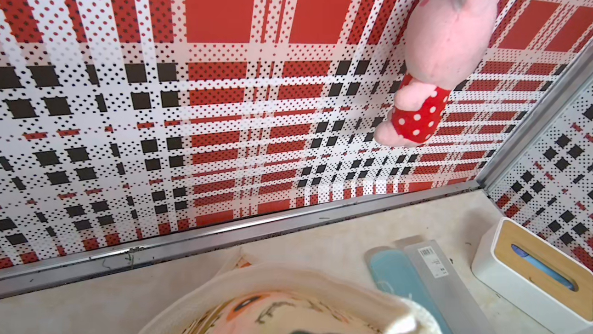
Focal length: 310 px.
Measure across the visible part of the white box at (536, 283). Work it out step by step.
Physical size ≈ 13.4 cm
Endpoints: (519, 308), (560, 250)
Size in the image = √((560 − 519)² + (308 − 250)²) = 71 px
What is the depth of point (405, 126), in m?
0.401
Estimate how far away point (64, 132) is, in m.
0.345
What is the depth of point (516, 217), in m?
0.755
